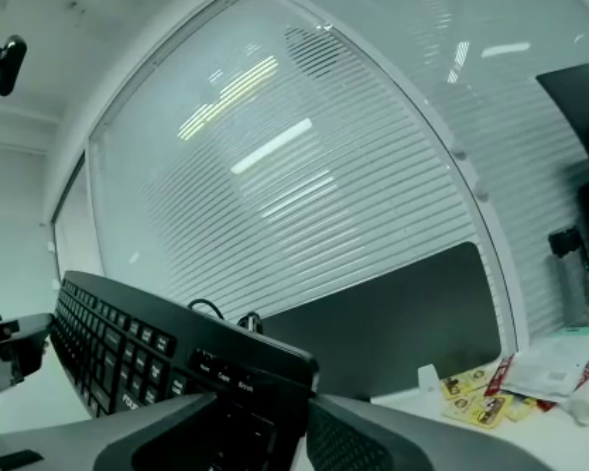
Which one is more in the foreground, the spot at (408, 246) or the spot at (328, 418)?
the spot at (328, 418)

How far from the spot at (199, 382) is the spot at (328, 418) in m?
0.07 meters

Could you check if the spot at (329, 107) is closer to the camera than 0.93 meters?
yes

